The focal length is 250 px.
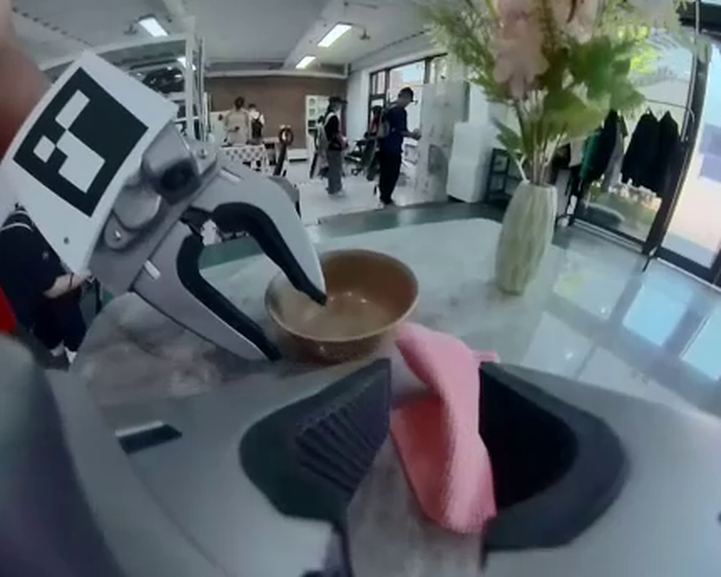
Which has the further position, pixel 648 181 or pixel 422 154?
pixel 422 154

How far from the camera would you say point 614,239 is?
5.998 ft

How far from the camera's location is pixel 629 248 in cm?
165.9

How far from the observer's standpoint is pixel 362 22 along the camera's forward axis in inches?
106.35

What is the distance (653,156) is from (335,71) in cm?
617.9

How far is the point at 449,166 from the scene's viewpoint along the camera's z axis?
3.022 m

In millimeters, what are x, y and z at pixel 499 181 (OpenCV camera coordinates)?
(1730, -1347, 2659)

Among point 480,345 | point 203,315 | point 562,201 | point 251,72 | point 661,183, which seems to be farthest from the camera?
point 251,72

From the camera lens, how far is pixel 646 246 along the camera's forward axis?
1492 millimetres

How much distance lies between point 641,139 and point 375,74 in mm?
5237

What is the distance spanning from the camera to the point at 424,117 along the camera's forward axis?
320.1cm

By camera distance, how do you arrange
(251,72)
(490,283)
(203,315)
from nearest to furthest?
(203,315) < (490,283) < (251,72)

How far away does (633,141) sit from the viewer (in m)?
1.132

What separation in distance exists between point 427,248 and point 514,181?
3.013m

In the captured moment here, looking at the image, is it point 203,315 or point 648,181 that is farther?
point 648,181

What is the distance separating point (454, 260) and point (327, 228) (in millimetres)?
2401

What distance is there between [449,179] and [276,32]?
3.966 m

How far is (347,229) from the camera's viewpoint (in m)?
2.553

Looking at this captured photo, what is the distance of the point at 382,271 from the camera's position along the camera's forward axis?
9.33 inches

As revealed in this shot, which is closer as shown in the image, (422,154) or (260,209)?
(260,209)

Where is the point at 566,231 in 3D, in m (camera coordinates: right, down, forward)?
(2.198, -0.551, 2.074)

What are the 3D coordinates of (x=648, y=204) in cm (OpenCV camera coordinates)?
(295.6, -75.5, 142.8)

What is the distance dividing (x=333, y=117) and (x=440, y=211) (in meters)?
2.082
